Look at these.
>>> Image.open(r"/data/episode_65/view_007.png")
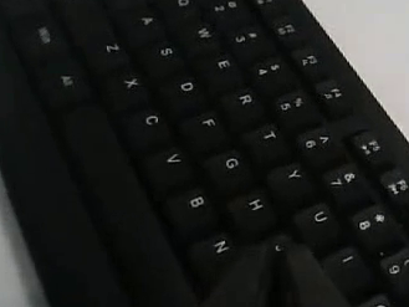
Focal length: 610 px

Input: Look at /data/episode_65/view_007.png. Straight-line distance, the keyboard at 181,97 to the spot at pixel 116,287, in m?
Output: 0.079 m
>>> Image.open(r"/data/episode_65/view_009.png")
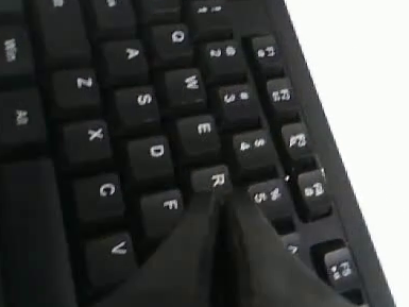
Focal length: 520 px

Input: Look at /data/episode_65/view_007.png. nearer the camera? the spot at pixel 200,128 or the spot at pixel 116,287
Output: the spot at pixel 116,287
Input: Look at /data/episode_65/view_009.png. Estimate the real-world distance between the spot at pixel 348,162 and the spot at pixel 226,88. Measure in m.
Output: 0.071 m
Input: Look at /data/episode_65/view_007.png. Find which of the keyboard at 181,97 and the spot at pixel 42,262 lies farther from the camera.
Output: the keyboard at 181,97
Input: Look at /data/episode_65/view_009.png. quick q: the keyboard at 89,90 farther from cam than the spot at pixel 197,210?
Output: yes
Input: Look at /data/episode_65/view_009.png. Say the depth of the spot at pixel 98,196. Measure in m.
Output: 0.170 m
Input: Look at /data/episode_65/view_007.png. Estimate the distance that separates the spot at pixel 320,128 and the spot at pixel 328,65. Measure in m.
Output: 0.036 m
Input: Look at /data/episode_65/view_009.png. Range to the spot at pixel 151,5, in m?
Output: 0.198 m
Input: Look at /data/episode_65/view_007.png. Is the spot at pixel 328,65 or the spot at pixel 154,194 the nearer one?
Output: the spot at pixel 154,194
